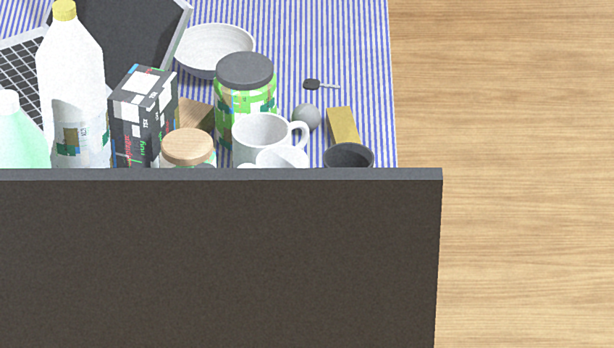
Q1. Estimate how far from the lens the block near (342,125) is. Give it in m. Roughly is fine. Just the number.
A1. 2.6

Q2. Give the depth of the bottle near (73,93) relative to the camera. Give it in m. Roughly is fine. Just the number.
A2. 2.4

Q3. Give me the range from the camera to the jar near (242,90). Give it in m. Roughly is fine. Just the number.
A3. 2.5

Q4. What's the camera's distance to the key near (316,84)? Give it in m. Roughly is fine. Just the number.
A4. 2.7

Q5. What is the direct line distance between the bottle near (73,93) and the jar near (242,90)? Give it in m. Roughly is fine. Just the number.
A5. 0.3

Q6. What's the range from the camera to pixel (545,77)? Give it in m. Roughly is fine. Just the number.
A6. 4.2

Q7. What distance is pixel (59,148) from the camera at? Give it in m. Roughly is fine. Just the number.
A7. 2.4

